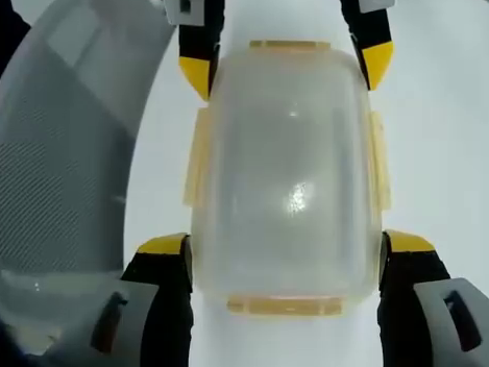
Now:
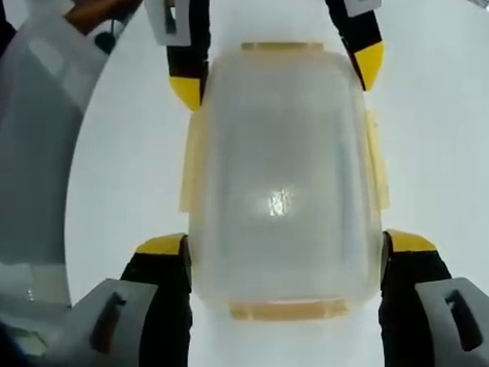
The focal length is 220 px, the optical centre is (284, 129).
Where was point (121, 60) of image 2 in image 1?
hidden
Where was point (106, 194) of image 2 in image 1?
hidden
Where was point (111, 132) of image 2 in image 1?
hidden
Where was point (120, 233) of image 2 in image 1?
hidden
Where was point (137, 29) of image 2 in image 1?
hidden
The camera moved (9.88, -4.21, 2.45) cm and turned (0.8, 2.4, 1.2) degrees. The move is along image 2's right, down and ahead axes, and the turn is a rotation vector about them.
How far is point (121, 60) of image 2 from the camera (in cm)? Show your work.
Match in image 1: hidden, so can't triangulate
Estimated depth ≈ 24.9 cm
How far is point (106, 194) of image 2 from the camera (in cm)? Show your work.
Match in image 1: hidden, so can't triangulate
Estimated depth ≈ 17.1 cm
